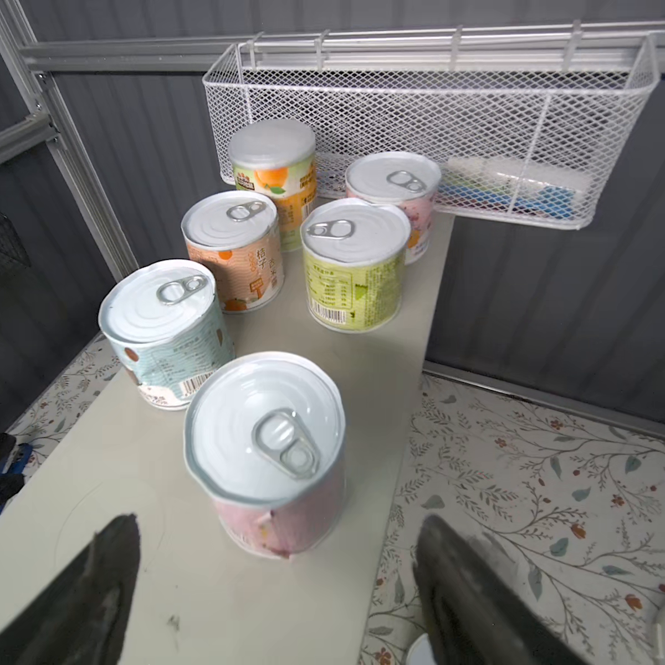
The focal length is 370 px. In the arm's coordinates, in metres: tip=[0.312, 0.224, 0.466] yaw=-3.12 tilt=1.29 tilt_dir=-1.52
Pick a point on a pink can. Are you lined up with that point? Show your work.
Pink can: pixel (266, 417)
Where the gripper would land if it went straight down: (302, 628)
Offset right in the image ≈ -0.009 m
Offset up in the image ≈ 0.063 m
Image right, in the arm's axes = (cos(yaw), sin(yaw)) = (cos(-3.12), sin(-3.12)) = (-1.000, -0.022)
Image up, in the arm's axes = (-sin(yaw), cos(yaw)) = (0.022, -1.000)
Move = offset right × image right + offset up × image up = -0.009 × (-1.000, -0.022) + 0.063 × (0.022, -1.000) = (0.010, -0.063) m
Goal = tip + move = (0.312, 0.224) + (0.010, -0.063) = (0.322, 0.161) m
Length of the move = √(0.010² + (-0.063)²) = 0.064 m
Lined up (within 0.02 m)? 0.064 ≥ 0.02, so no
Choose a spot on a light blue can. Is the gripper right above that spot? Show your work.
Light blue can: pixel (162, 326)
Where the gripper would land if it went straight down: (302, 628)
Offset right in the image ≈ -0.072 m
Offset up in the image ≈ 0.128 m
Image right, in the arm's axes = (cos(yaw), sin(yaw)) = (cos(-3.12), sin(-3.12)) = (-1.000, -0.022)
Image up, in the arm's axes = (-sin(yaw), cos(yaw)) = (0.022, -1.000)
Move = offset right × image right + offset up × image up = -0.072 × (-1.000, -0.022) + 0.128 × (0.022, -1.000) = (0.075, -0.126) m
Goal = tip + move = (0.312, 0.224) + (0.075, -0.126) = (0.387, 0.098) m
Length of the move = √(0.075² + (-0.126)²) = 0.147 m
Lined up (within 0.02 m)? 0.147 ≥ 0.02, so no
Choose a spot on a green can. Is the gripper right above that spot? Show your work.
Green can: pixel (354, 234)
Where the gripper would land if it went straight down: (302, 628)
Offset right in the image ≈ 0.052 m
Offset up in the image ≈ 0.193 m
Image right, in the arm's axes = (cos(yaw), sin(yaw)) = (cos(-3.12), sin(-3.12)) = (-1.000, -0.022)
Image up, in the arm's axes = (-sin(yaw), cos(yaw)) = (0.022, -1.000)
Move = offset right × image right + offset up × image up = 0.052 × (-1.000, -0.022) + 0.193 × (0.022, -1.000) = (-0.048, -0.194) m
Goal = tip + move = (0.312, 0.224) + (-0.048, -0.194) = (0.264, 0.030) m
Length of the move = √((-0.048)² + (-0.194)²) = 0.200 m
Lined up (within 0.02 m)? 0.200 ≥ 0.02, so no
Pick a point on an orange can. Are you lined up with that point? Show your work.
Orange can: pixel (229, 225)
Where the gripper would land if it went straight down: (302, 628)
Offset right in the image ≈ -0.039 m
Offset up in the image ≈ 0.224 m
Image right, in the arm's axes = (cos(yaw), sin(yaw)) = (cos(-3.12), sin(-3.12)) = (-1.000, -0.022)
Image up, in the arm's axes = (-sin(yaw), cos(yaw)) = (0.022, -1.000)
Move = offset right × image right + offset up × image up = -0.039 × (-1.000, -0.022) + 0.224 × (0.022, -1.000) = (0.044, -0.223) m
Goal = tip + move = (0.312, 0.224) + (0.044, -0.223) = (0.356, 0.001) m
Length of the move = √(0.044² + (-0.223)²) = 0.227 m
Lined up (within 0.02 m)? 0.227 ≥ 0.02, so no
